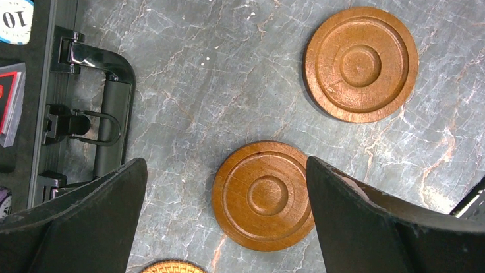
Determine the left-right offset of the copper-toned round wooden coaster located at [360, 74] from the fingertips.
131 mm right

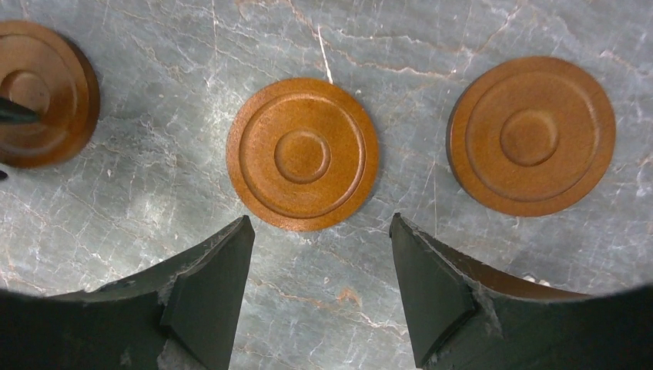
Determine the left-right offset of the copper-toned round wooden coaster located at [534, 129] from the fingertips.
147 mm right

